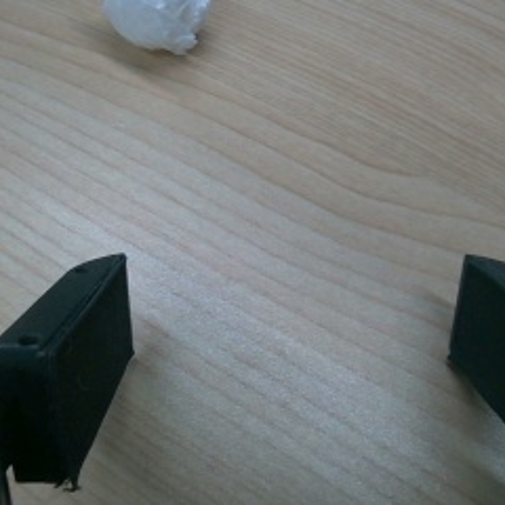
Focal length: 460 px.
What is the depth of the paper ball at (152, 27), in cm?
13.9
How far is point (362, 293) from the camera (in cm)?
11.5
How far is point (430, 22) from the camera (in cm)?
15.4
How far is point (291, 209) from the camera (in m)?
0.12
